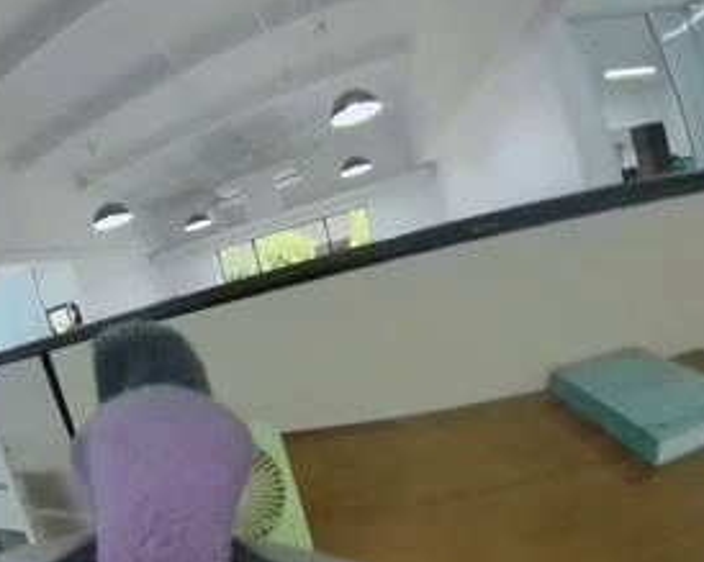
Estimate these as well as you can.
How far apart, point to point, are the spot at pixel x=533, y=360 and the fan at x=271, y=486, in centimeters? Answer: I get 48.4 centimeters.
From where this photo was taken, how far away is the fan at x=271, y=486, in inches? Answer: 13.6 inches from the camera.
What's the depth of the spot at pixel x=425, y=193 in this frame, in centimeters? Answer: Depth: 617.9 centimeters.
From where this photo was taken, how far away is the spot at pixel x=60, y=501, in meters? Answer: 0.682 meters from the camera.
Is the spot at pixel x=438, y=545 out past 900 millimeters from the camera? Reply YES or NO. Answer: NO.
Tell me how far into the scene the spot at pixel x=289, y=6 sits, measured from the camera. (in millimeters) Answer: Its depth is about 3599 millimeters.
